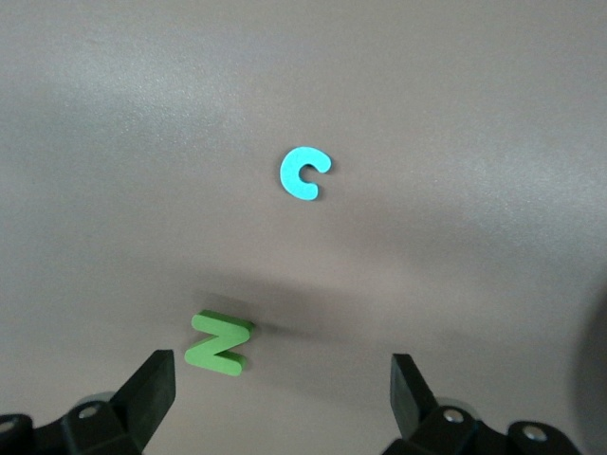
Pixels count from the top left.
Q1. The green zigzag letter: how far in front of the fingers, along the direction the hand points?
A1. 3.1 cm

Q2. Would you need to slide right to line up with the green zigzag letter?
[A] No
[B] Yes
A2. [A] No

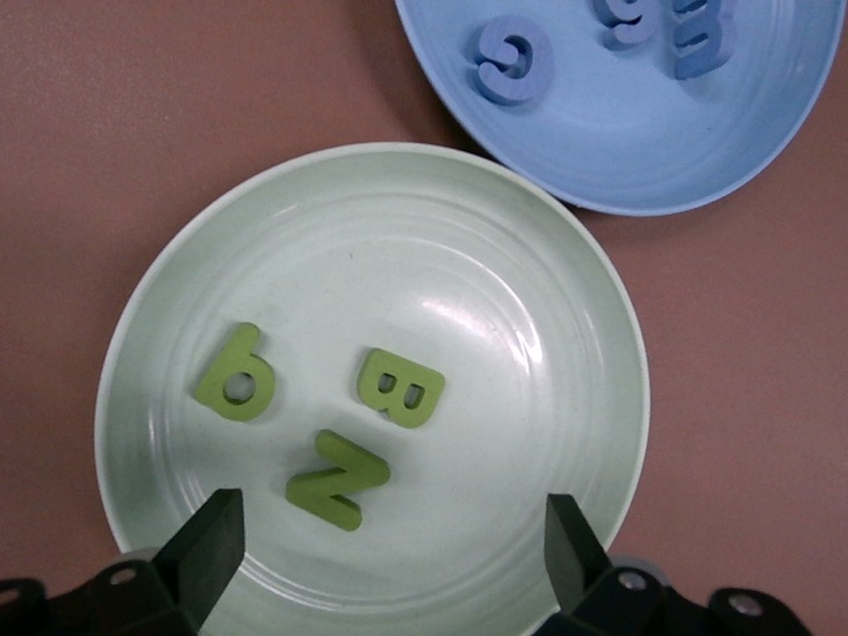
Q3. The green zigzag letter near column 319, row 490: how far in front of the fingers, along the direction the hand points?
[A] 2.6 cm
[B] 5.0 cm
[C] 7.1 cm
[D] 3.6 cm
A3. [A] 2.6 cm

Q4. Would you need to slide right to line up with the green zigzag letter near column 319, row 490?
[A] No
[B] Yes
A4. [A] No

